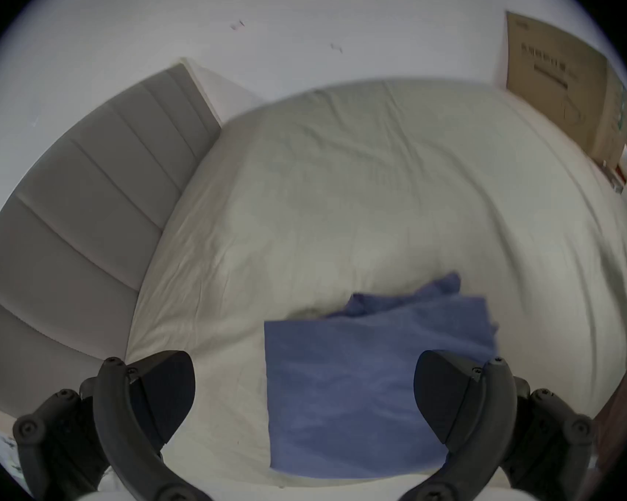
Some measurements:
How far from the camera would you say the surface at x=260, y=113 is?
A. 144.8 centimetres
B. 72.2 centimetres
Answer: B
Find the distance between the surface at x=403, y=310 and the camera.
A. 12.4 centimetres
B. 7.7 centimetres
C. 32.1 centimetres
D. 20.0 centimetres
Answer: D
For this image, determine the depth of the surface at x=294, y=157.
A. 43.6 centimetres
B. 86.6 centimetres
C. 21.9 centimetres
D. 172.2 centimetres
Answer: A
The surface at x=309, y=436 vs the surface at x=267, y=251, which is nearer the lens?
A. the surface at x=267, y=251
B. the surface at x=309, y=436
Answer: B
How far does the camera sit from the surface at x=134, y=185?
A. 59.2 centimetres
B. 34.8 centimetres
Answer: B
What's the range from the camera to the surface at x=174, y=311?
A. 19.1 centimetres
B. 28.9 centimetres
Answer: B
